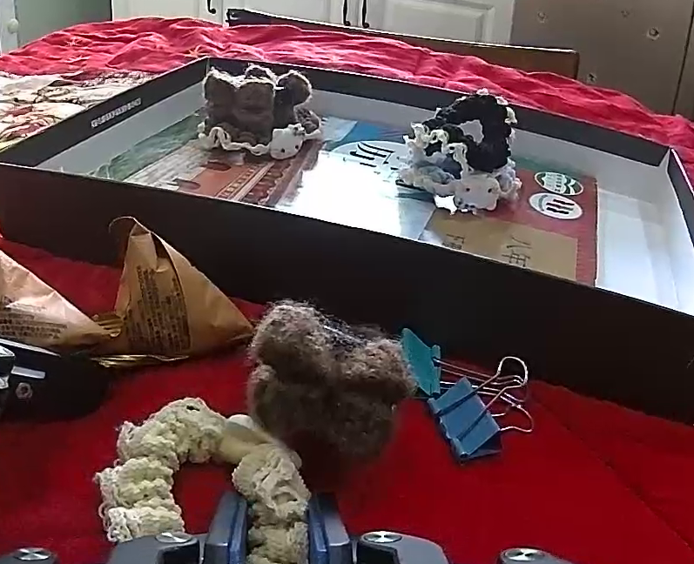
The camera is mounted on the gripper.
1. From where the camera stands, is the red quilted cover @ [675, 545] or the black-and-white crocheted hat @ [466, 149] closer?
the red quilted cover
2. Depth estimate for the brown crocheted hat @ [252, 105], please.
34.8 centimeters
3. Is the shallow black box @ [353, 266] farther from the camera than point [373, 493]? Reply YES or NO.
YES
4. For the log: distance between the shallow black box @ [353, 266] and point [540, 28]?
130.3 centimeters
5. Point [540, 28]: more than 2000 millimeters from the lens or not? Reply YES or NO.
NO
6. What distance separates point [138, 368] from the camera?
20.8 centimeters
